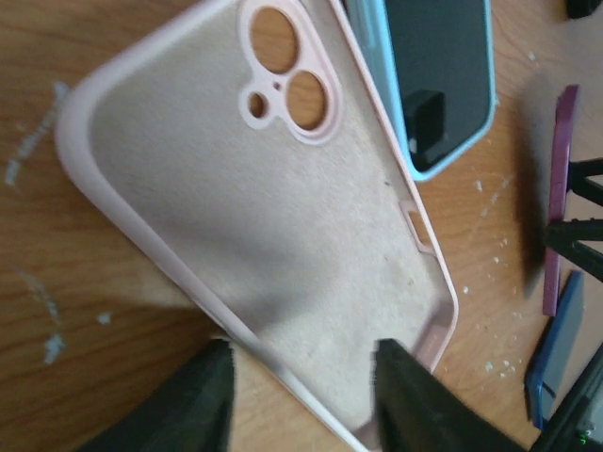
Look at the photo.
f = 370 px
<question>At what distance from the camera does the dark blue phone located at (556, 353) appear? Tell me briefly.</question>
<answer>314 mm or so.</answer>
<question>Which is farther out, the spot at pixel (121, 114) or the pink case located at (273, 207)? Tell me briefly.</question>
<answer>The pink case located at (273, 207), it's more distant.</answer>
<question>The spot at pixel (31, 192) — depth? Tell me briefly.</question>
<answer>I'd say 65 mm.</answer>
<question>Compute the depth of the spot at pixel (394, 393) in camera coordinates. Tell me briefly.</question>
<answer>Maybe 79 mm.</answer>
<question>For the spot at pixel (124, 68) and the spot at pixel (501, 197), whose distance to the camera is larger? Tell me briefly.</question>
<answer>The farther one is the spot at pixel (501, 197).</answer>
